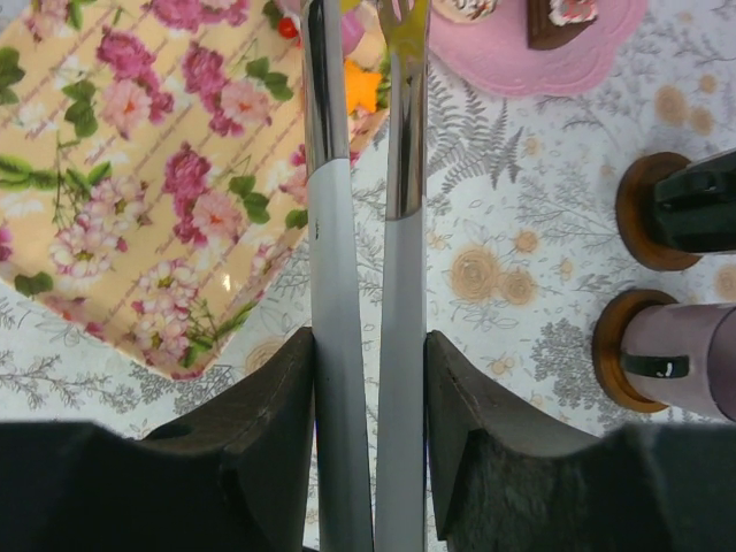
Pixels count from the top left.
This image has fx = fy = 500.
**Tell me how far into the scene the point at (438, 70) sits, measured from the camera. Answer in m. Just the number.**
0.394

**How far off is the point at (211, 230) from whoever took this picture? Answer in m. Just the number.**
0.337

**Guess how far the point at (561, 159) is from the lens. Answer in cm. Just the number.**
42.6

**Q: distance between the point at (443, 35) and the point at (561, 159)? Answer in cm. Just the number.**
14.4

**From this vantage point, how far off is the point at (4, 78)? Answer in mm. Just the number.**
304

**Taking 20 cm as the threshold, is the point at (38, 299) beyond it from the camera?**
Yes.

